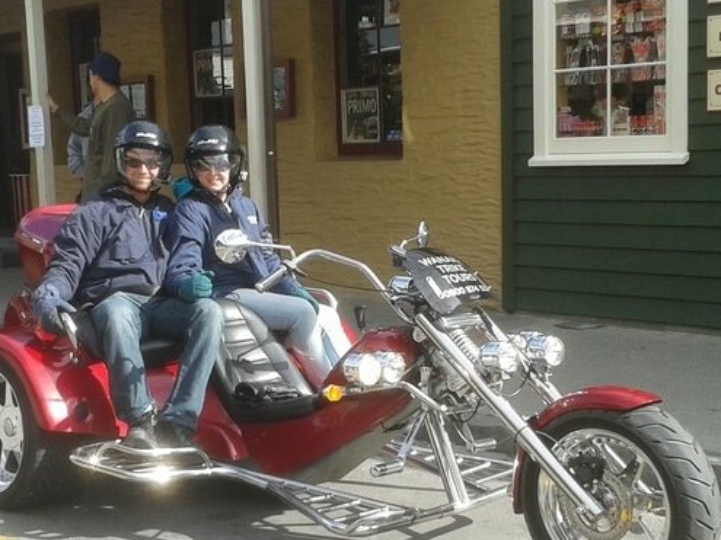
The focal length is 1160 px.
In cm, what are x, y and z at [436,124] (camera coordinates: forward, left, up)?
(953, -63, 121)

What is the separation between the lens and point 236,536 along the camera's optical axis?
4868 mm

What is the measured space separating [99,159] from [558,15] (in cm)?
361

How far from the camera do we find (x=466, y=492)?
4.24m

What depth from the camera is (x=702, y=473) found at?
12.3ft

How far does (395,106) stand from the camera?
33.8 ft

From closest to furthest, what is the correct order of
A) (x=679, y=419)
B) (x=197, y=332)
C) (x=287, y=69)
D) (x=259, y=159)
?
(x=197, y=332) → (x=679, y=419) → (x=259, y=159) → (x=287, y=69)

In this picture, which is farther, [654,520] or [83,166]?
[83,166]

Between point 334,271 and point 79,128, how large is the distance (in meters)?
2.77

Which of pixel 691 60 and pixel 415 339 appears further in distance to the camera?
pixel 691 60

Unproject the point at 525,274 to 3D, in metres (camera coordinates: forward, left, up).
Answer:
(9.08, -1.29, -0.03)

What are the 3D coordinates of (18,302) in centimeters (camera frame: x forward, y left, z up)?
(560, 166, -15)

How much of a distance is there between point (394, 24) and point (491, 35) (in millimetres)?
1337

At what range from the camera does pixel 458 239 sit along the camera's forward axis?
31.1 feet

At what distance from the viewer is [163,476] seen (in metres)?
4.62

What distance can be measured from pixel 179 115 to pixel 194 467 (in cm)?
823

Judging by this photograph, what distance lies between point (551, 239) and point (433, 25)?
2.07 metres

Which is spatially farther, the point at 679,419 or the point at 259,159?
the point at 259,159

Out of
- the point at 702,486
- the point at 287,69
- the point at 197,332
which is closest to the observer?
the point at 702,486

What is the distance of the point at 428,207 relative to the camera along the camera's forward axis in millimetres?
9685

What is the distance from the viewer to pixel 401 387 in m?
4.31

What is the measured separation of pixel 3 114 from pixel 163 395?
1288cm

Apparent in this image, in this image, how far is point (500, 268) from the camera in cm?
920
